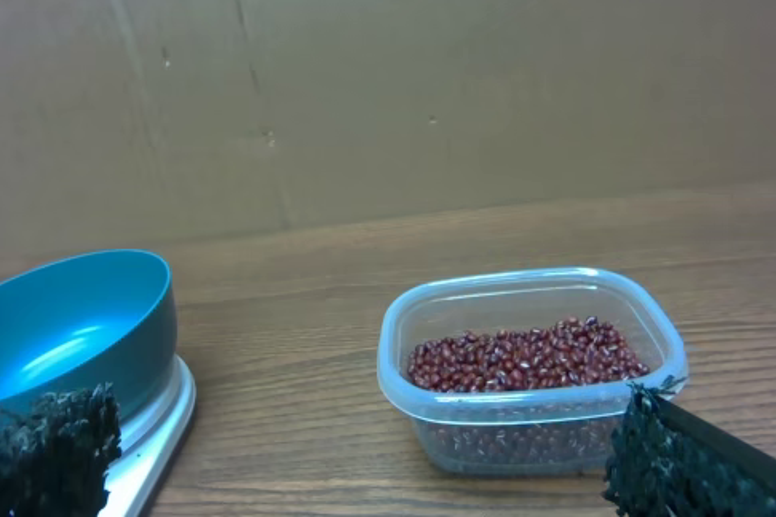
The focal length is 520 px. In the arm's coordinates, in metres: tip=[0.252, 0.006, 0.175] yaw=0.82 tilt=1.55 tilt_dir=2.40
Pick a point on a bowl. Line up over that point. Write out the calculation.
Bowl: pixel (69, 327)
Spot straight below the gripper: below the image
Gap right in the image ~ -0.262 m
Gap up in the image ~ 0.256 m
Image right, in the arm's axes = (cos(yaw), sin(yaw)) = (cos(0.82), sin(0.82)) = (0.682, 0.731)
Image up, in the arm's axes = (-sin(yaw), cos(yaw)) = (-0.731, 0.682)
Move = gap right * image right + gap up * image up = -0.262 * (0.682, 0.731) + 0.256 * (-0.731, 0.682) = (-0.366, -0.017) m
Goal = tip + move = (0.252, 0.006) + (-0.366, -0.017) = (-0.114, -0.011) m
Length of the move = sqrt((-0.366)**2 + (-0.017)**2) = 0.366 m
Lined up before moving (within 0.02 m)? 0.366 >= 0.02, so no
